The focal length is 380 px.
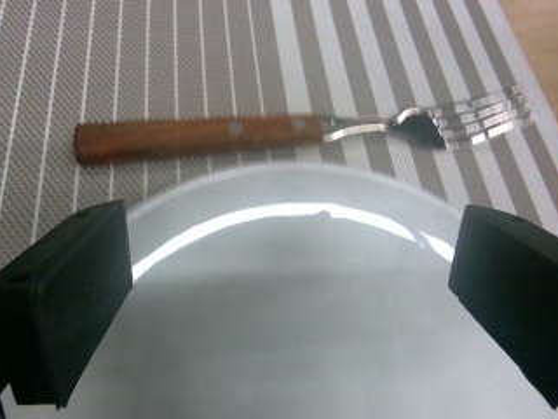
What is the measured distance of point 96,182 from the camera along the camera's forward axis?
0.464 ft

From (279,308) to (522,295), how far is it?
75 millimetres

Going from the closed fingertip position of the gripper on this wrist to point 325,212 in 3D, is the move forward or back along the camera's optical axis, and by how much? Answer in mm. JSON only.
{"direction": "forward", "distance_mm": 30}

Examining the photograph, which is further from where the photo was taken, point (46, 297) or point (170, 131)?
point (170, 131)

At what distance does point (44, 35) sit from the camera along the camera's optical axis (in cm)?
16.4

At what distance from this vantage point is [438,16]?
228 millimetres

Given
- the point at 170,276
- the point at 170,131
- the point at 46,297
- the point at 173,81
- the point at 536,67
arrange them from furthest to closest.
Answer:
the point at 536,67
the point at 173,81
the point at 170,131
the point at 170,276
the point at 46,297

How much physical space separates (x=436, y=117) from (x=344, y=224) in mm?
89

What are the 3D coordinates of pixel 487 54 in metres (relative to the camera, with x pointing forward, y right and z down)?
(0.223, 0.119, -0.088)

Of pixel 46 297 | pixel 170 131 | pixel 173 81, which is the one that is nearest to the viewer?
pixel 46 297

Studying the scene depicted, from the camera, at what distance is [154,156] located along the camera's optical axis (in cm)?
14.6

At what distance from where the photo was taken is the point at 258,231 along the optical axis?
137 mm

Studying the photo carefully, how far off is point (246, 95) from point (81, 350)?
0.133 metres

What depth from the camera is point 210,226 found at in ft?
0.427

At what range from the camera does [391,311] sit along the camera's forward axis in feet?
0.464

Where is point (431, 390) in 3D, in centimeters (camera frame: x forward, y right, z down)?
(13.4, 5.3, 6.3)

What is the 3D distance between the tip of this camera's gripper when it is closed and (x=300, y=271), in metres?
0.029

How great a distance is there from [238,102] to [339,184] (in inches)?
2.52

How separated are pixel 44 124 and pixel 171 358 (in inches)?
4.16

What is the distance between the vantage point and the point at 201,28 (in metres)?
0.186

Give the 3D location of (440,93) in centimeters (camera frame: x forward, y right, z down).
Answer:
(20.2, 8.4, -6.1)

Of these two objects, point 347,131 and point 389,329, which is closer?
point 389,329

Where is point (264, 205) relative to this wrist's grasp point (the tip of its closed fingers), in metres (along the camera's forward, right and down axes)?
(0.023, -0.008, -0.009)

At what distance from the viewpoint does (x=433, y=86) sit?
0.666ft

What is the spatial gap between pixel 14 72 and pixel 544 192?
9.73 inches

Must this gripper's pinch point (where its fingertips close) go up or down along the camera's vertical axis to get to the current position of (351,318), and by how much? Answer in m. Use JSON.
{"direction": "down", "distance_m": 0.032}
